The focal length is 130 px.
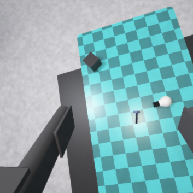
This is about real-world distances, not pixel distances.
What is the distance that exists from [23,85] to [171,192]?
1.76m

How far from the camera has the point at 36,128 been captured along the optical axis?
5.003 ft

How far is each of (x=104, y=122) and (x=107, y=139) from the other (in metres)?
0.05

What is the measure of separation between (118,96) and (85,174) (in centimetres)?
25.6

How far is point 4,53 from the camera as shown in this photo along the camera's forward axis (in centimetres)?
187.6

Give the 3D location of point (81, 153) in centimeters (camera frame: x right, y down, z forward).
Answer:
(-4.3, 17.8, 42.8)

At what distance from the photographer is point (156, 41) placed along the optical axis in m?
0.41

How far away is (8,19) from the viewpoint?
77.76 inches

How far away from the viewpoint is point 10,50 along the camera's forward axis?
6.088ft

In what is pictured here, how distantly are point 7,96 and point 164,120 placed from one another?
6.030ft

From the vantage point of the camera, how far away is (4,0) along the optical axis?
2078 millimetres

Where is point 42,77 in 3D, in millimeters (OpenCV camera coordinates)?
(-611, -222, 1626)

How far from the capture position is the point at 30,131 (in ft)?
5.06

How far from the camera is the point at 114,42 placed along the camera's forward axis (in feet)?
1.51

